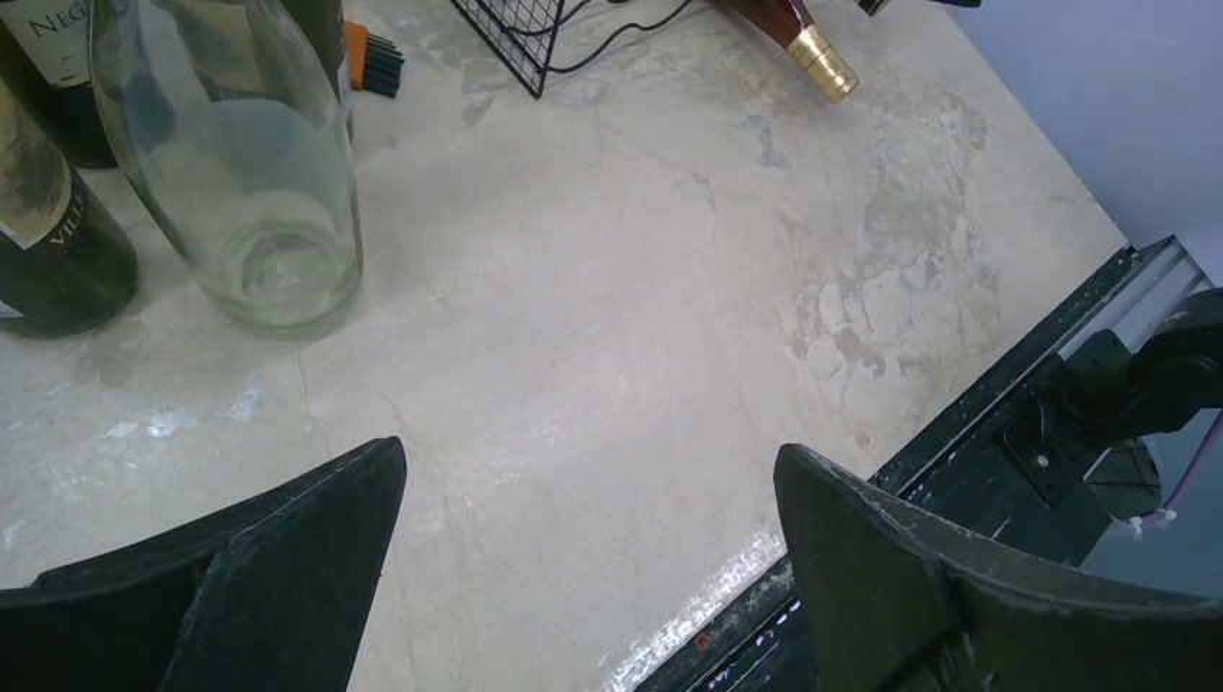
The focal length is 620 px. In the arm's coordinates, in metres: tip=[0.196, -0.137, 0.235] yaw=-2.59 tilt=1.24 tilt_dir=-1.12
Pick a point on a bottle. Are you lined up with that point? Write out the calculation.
Bottle: at (235, 162)
Going straight down, the gripper lands at: (483, 538)
Gap right in the image ≈ -0.113 m
Gap up in the image ≈ 0.108 m
Image right, in the arm's axes = (cos(yaw), sin(yaw)) = (cos(-2.59), sin(-2.59)) = (-0.852, -0.524)
Image up, in the arm's axes = (-sin(yaw), cos(yaw)) = (0.524, -0.852)
Move = gap right × image right + gap up × image up = -0.113 × (-0.852, -0.524) + 0.108 × (0.524, -0.852) = (0.153, -0.033) m
Target = tip + move = (0.196, -0.137) + (0.153, -0.033) = (0.349, -0.170) m
Distance to move = √(0.153² + (-0.033)²) = 0.157 m
Lined up (within 0.02 m)? 0.157 ≥ 0.02, so no
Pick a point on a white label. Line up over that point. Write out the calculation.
White label: at (56, 35)
Going straight down, the gripper lands at: (483, 538)
Gap right in the image ≈ -0.215 m
Gap up in the image ≈ 0.197 m
Image right, in the arm's axes = (cos(yaw), sin(yaw)) = (cos(-2.59), sin(-2.59)) = (-0.852, -0.524)
Image up, in the arm's axes = (-sin(yaw), cos(yaw)) = (0.524, -0.852)
Move = gap right × image right + gap up × image up = -0.215 × (-0.852, -0.524) + 0.197 × (0.524, -0.852) = (0.286, -0.055) m
Target = tip + move = (0.196, -0.137) + (0.286, -0.055) = (0.482, -0.192) m
Distance to move = √(0.286² + (-0.055)²) = 0.291 m
Lined up before moving (within 0.02 m)? 0.291 ≥ 0.02, so no
